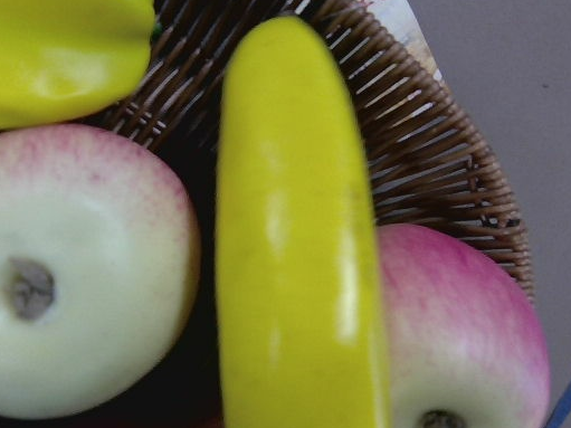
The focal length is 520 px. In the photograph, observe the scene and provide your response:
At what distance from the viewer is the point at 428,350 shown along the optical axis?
137 millimetres

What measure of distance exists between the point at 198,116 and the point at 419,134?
0.080 m

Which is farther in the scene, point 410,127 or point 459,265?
point 410,127

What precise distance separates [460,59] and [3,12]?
178mm

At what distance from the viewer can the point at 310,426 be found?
0.340ft

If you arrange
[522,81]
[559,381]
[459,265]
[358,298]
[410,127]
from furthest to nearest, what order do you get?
[559,381] → [522,81] → [410,127] → [459,265] → [358,298]

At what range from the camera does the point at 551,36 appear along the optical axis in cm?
23.8

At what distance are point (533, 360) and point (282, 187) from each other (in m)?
0.093

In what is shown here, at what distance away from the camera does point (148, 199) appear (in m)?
0.129

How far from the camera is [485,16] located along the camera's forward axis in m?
0.227

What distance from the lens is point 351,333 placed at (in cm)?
10.6

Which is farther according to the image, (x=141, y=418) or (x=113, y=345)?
(x=141, y=418)

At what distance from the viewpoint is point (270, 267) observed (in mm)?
107

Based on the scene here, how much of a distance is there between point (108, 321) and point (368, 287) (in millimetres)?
61

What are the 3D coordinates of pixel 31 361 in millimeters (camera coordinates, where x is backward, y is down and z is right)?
(-116, 34, -58)

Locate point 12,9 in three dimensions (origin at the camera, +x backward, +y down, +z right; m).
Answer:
(-0.118, -0.048, -0.064)

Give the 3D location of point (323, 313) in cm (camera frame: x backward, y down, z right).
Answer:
(-10.5, 2.0, 0.8)

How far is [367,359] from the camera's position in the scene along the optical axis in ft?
0.351

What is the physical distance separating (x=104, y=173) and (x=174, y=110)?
67mm

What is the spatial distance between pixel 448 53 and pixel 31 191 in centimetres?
17.9

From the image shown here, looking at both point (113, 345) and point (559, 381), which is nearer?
point (113, 345)

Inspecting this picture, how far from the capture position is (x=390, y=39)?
16.7cm

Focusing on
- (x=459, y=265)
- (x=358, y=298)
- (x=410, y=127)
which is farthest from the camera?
(x=410, y=127)
